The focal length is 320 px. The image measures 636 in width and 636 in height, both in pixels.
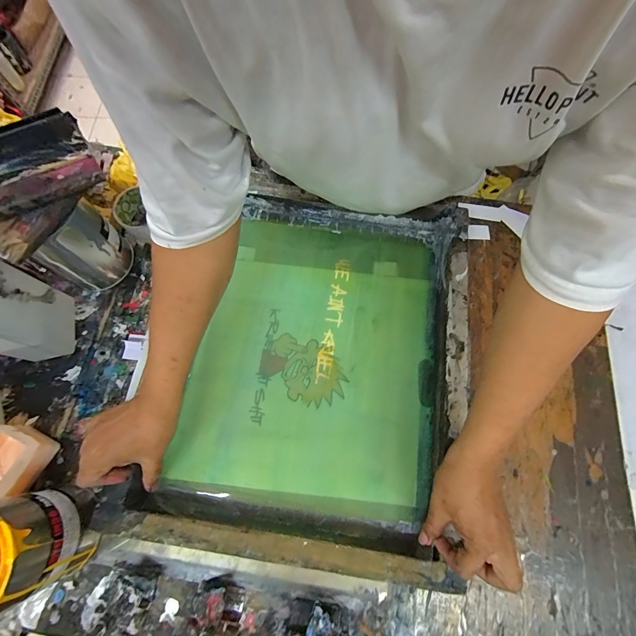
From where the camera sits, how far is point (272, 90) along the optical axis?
9.16 inches

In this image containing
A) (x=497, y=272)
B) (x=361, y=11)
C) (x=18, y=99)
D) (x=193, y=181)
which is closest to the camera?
(x=361, y=11)

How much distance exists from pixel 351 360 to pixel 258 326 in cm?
16.1

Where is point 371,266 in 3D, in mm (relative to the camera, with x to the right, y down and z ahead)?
(95, -89, 558)

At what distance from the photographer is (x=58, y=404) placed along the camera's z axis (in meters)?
0.465

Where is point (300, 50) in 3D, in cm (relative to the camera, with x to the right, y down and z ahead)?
(-1.1, -17.3, 20.7)

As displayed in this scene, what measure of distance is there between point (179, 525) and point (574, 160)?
56.3 cm

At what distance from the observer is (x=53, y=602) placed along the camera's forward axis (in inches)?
15.67

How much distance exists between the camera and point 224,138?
285mm

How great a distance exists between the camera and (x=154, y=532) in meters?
0.390

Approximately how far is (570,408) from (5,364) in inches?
33.72

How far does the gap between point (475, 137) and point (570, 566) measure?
54.3 centimetres

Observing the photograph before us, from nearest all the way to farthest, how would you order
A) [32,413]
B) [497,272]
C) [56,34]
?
1. [32,413]
2. [497,272]
3. [56,34]

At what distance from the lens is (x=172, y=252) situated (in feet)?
1.109

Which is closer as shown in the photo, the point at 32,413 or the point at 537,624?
the point at 537,624

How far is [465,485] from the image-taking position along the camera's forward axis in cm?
34.7

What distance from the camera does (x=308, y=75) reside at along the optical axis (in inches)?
8.76

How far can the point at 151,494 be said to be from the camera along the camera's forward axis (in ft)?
1.413

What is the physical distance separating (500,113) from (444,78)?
51 millimetres

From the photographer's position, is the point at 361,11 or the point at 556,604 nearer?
the point at 361,11

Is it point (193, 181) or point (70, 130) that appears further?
point (70, 130)

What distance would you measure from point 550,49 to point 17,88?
2.429m

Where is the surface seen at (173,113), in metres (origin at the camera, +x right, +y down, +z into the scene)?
(-0.105, -0.149, 0.235)
